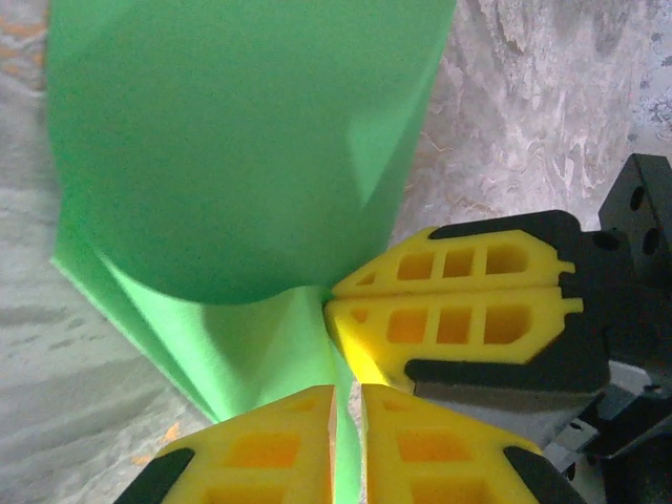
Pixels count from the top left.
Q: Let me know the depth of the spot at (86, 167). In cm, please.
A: 6.9 cm
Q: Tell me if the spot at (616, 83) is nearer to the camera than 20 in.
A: yes
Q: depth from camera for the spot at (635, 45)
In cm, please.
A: 37.8 cm
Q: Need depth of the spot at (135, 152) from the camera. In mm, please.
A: 74 mm
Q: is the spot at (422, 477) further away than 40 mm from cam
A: yes
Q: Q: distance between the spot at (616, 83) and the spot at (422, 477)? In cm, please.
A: 41.8 cm
